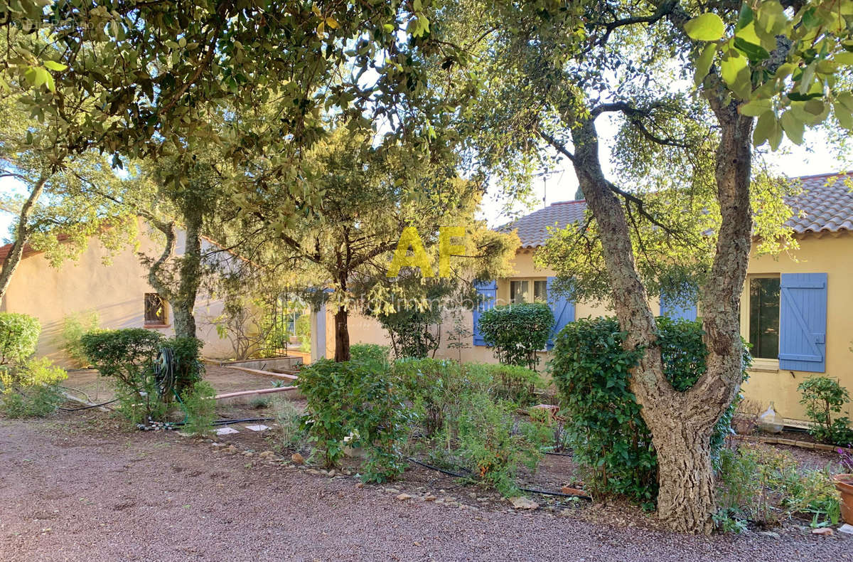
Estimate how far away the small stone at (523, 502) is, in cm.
438.7
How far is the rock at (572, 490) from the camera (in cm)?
469.1
